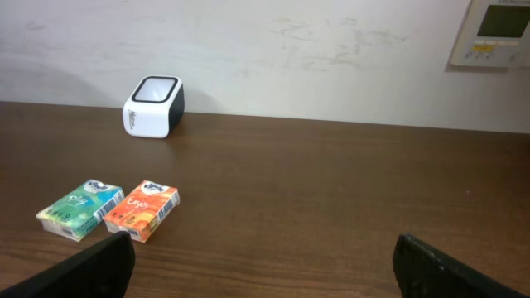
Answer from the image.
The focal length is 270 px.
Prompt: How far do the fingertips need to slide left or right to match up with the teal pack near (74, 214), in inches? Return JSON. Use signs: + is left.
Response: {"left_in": 8.4}

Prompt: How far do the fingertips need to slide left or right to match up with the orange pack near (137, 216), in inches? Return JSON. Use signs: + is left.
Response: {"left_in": 5.5}

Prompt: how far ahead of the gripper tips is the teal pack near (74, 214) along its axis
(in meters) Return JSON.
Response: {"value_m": 0.168}

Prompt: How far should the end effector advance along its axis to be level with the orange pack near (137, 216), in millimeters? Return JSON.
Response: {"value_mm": 166}

